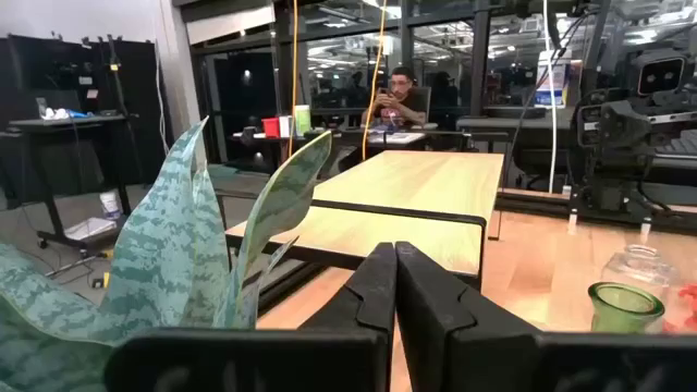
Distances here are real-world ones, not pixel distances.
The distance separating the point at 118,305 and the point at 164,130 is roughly 4.2 m.
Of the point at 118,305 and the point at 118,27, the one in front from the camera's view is the point at 118,305.
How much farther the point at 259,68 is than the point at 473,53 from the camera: 2.9 m.
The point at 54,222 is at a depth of 2.7 m.
